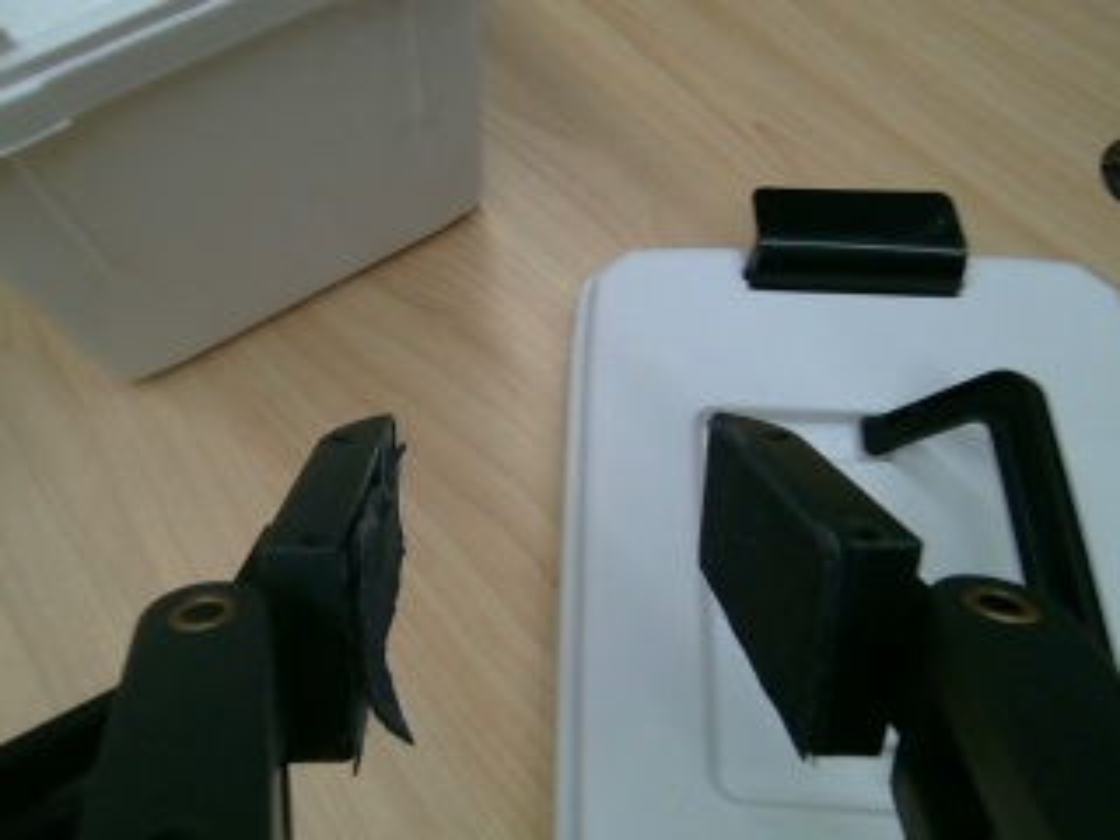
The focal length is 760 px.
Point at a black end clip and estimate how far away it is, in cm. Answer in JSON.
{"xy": [855, 239], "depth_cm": 24.1}
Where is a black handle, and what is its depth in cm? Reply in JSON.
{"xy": [992, 421], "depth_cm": 19.4}
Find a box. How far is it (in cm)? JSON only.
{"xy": [222, 194], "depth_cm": 22.0}
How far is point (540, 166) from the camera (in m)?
0.310
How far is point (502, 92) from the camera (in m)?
0.328
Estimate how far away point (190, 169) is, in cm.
20.6
